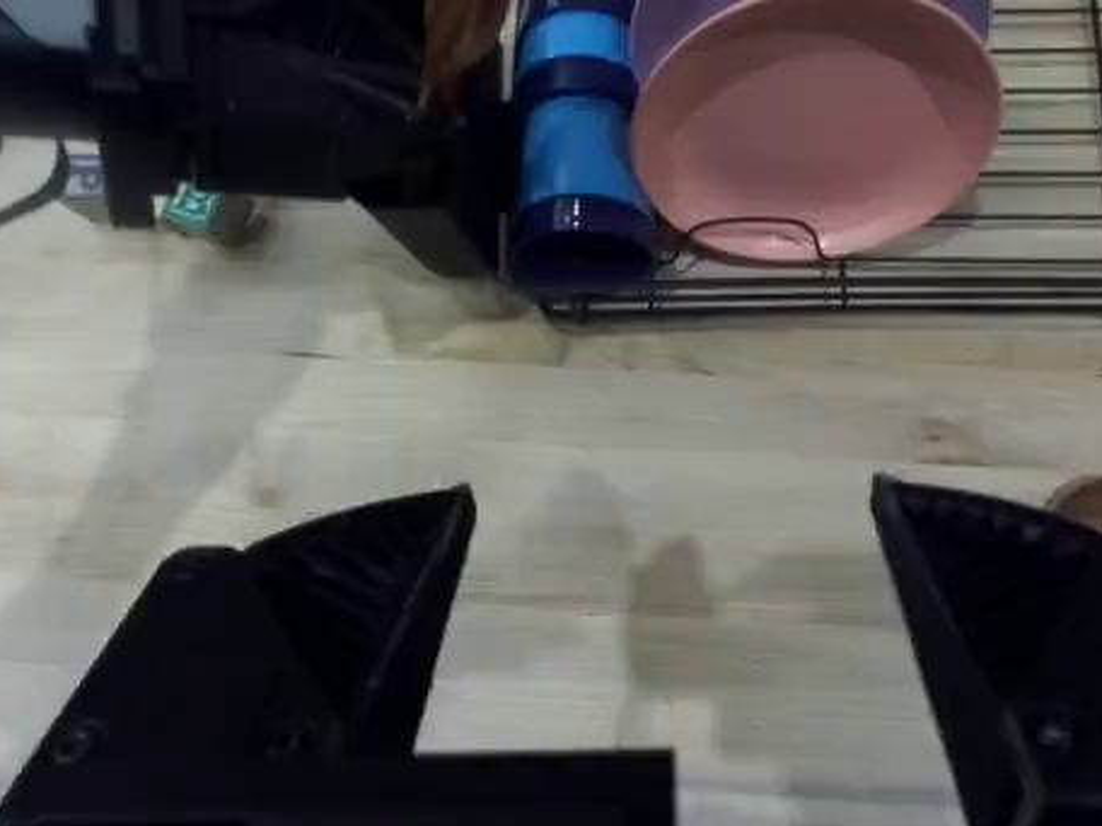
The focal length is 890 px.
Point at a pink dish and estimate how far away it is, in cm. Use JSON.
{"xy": [820, 109], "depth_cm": 43.0}
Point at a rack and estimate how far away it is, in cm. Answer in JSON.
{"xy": [1098, 225], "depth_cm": 52.4}
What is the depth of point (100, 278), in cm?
53.4
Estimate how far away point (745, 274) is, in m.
0.522
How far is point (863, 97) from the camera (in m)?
0.422
